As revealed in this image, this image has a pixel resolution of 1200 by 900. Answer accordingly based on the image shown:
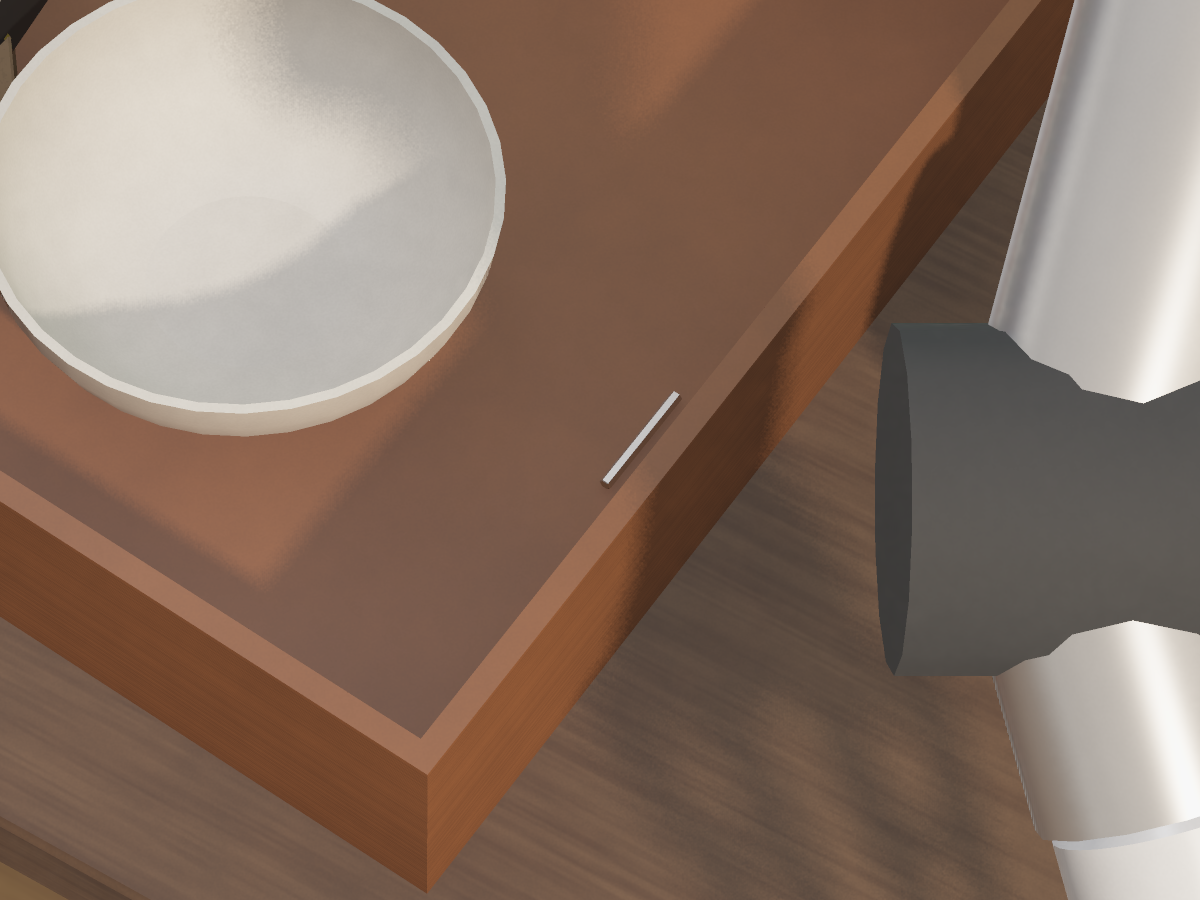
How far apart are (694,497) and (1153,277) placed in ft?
1.04

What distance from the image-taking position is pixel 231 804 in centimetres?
122.3

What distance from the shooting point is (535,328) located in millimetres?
1302

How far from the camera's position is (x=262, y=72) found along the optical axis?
131.7 cm

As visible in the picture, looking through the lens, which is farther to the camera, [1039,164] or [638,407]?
[638,407]

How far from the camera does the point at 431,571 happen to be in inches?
49.57

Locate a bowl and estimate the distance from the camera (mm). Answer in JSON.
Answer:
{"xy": [245, 207], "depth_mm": 1316}

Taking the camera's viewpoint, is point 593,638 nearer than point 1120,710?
No

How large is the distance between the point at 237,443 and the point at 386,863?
0.467 feet

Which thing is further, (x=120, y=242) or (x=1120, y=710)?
(x=120, y=242)

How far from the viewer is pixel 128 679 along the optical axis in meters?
1.23

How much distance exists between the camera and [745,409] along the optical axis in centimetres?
123.4

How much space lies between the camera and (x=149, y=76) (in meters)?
1.31

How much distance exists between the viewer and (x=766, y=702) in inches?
49.01

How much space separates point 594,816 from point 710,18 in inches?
10.91

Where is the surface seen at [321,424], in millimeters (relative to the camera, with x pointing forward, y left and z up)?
(1283, 82, 8)

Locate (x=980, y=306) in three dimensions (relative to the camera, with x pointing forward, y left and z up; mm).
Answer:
(1315, -115, 43)

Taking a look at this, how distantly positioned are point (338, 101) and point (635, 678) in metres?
0.20
